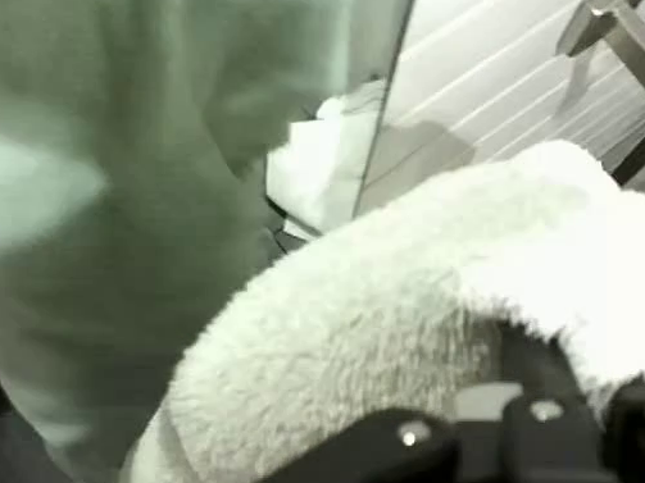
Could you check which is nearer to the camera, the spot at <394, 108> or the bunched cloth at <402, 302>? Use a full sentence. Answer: From the camera's viewpoint, the closer of the spot at <394, 108> and the bunched cloth at <402, 302> is the bunched cloth at <402, 302>.
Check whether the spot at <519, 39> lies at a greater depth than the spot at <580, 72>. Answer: no
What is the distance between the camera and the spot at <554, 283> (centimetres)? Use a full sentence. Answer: The camera sees the spot at <554, 283> at a depth of 14.8 cm.
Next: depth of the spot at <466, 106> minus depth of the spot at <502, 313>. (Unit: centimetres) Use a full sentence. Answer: Measured from the camera, the spot at <466, 106> sits behind the spot at <502, 313> by 38.6 cm.
